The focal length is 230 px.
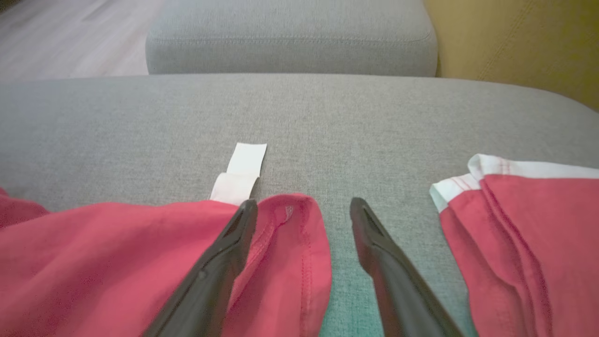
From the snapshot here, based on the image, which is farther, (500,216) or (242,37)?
(242,37)

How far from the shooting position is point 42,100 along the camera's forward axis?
24.3cm

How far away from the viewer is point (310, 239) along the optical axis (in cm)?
13.9

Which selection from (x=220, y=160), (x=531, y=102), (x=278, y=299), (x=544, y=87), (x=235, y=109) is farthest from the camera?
(x=544, y=87)

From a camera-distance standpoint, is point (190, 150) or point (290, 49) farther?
point (290, 49)

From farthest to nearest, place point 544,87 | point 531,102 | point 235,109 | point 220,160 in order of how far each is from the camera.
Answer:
point 544,87 > point 531,102 > point 235,109 > point 220,160

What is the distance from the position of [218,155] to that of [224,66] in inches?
11.80

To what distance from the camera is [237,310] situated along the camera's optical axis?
11.7 cm

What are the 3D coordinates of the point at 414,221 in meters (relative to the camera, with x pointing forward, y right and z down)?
(0.153, 0.076, 0.023)

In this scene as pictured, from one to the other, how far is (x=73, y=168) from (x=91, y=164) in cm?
1.5

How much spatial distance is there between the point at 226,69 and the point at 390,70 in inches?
11.37

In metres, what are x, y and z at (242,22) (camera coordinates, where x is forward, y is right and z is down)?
(0.388, -0.098, -0.281)

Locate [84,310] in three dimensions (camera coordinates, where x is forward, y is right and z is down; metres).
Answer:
(0.111, -0.109, 0.062)

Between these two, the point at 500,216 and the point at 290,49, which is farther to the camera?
the point at 290,49

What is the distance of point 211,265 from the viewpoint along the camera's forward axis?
72mm

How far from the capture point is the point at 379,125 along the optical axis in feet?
0.680

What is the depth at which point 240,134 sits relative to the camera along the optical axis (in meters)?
0.198

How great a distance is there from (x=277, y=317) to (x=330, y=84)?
23.3 cm

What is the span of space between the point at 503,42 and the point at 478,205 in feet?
1.115

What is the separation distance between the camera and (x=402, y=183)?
0.169 meters

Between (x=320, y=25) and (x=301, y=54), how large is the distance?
5.5cm

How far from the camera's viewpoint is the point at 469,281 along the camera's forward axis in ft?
0.427

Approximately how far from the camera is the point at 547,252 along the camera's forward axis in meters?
0.102
